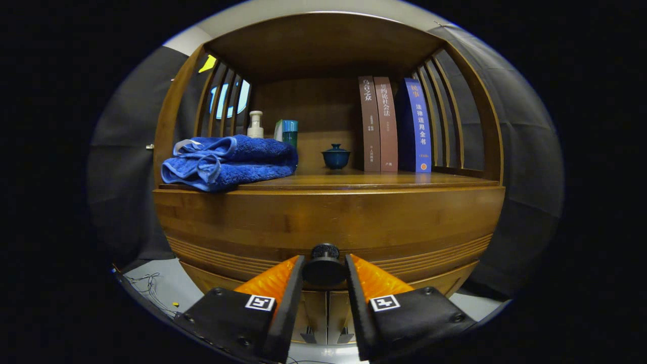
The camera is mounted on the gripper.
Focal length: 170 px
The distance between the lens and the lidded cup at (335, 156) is 37.5 cm.
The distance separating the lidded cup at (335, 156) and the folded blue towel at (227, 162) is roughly 25.9 cm.
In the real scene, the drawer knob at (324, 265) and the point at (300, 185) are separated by 8.4 cm, point to point.
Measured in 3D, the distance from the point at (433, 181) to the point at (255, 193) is 18.7 cm.
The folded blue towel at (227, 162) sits 15.6 cm from the camera.
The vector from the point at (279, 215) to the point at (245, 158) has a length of 9.0 cm.
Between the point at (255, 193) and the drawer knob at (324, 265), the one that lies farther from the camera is the point at (255, 193).
